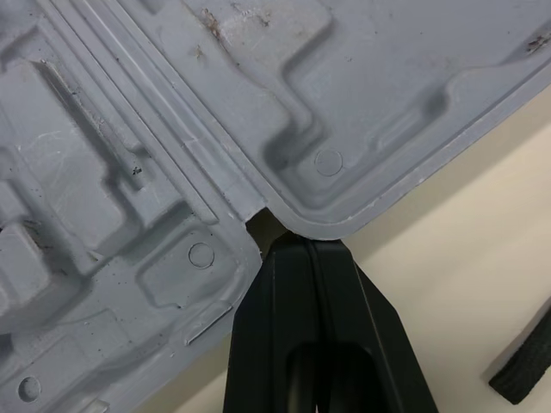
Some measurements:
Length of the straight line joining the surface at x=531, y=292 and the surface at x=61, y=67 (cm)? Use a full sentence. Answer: The Euclidean distance from the surface at x=531, y=292 to the surface at x=61, y=67 measures 15.7 cm.
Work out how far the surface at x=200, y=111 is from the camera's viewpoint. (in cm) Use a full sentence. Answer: Relative to the camera, the surface at x=200, y=111 sits at a depth of 8.8 cm.
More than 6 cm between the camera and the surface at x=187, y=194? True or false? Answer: true
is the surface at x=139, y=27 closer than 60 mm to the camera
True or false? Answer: false
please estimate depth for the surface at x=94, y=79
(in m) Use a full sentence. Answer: Seen from the camera, the surface at x=94, y=79 lies at a depth of 0.096 m.
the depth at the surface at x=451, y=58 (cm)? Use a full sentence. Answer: Relative to the camera, the surface at x=451, y=58 sits at a depth of 9.6 cm.
